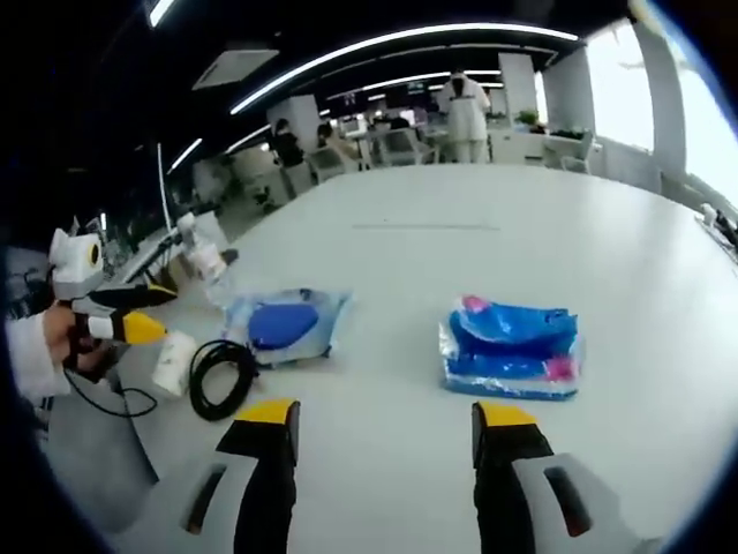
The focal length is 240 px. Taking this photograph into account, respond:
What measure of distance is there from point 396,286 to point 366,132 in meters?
3.517

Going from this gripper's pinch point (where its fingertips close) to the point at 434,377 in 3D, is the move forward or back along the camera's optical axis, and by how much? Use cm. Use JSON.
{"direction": "forward", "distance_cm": 7.8}

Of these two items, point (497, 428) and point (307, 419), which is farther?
point (307, 419)

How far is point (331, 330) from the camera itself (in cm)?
25.3

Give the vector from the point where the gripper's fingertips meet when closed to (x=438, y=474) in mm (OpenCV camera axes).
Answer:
(31, 81, 9)

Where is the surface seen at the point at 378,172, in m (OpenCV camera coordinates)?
(-0.008, -0.487, 0.946)

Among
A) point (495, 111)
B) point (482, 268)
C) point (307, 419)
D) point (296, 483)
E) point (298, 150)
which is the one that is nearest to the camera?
point (296, 483)

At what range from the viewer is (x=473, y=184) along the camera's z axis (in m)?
0.619

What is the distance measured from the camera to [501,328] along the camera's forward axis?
21.1 centimetres

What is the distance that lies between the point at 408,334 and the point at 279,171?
13.864 feet

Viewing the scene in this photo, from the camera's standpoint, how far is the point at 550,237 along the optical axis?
340 mm

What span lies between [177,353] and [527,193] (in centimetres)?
77.9

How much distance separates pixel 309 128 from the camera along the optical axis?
394.0 cm

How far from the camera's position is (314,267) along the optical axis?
1.340 feet

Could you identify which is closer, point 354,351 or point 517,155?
point 354,351

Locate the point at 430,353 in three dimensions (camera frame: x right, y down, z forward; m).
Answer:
(0.049, 0.063, 0.228)

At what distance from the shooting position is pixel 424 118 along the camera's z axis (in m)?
2.554

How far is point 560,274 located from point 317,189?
93.2cm

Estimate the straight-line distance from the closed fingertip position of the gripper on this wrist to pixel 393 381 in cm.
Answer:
9.0

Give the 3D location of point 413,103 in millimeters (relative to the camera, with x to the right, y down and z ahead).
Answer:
(420, -2371, 2451)

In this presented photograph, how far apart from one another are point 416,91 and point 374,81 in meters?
2.160

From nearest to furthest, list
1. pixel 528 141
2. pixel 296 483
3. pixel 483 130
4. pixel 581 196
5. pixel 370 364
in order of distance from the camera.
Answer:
pixel 296 483 < pixel 370 364 < pixel 581 196 < pixel 483 130 < pixel 528 141

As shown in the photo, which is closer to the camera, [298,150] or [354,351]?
[354,351]

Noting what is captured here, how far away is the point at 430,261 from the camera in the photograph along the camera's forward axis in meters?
0.351

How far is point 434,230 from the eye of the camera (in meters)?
0.427

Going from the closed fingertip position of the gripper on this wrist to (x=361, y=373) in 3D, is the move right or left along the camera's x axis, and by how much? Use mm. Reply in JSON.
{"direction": "left", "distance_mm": 30}

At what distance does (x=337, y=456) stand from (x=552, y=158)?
138.96 inches
